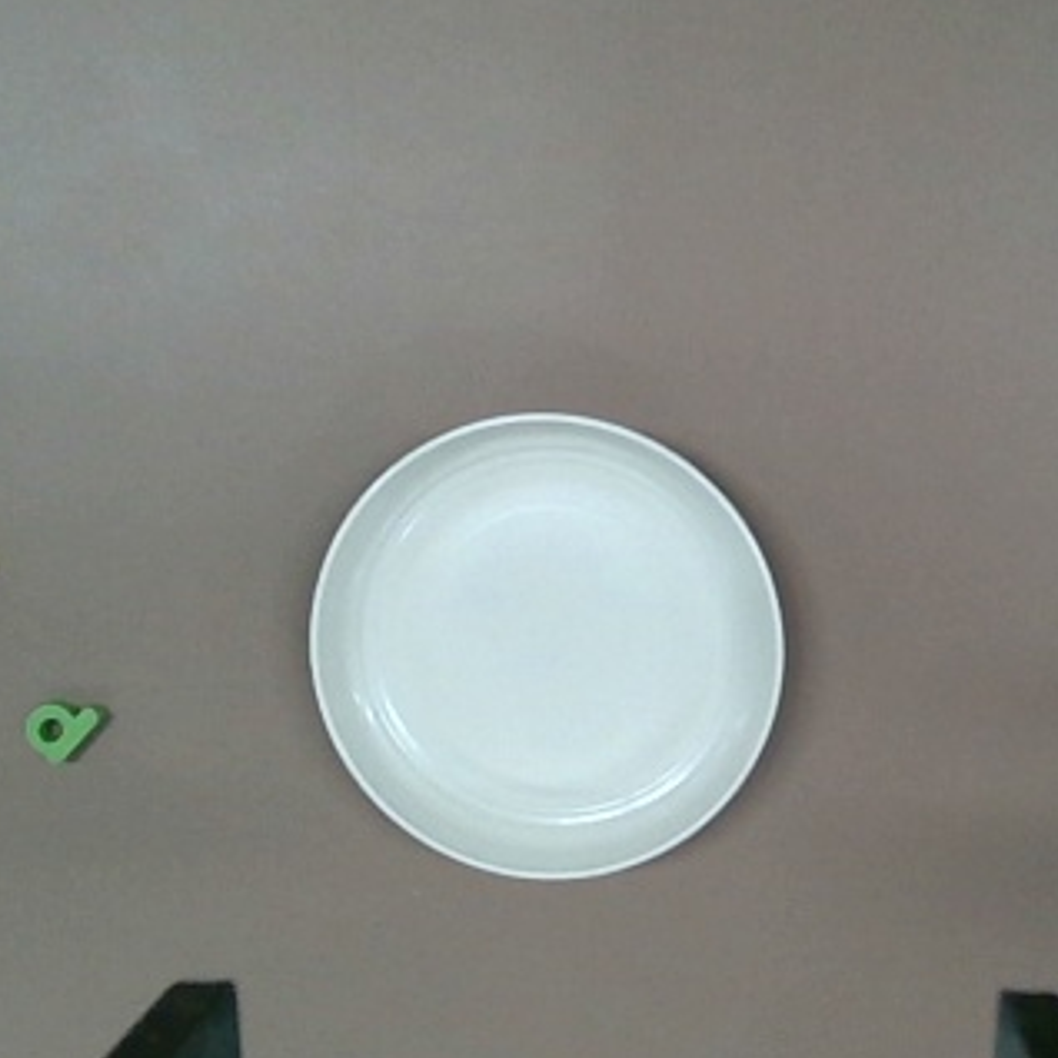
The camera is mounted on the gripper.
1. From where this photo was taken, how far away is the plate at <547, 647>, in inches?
around 22.0 inches
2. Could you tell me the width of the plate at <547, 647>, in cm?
around 20.0 centimeters
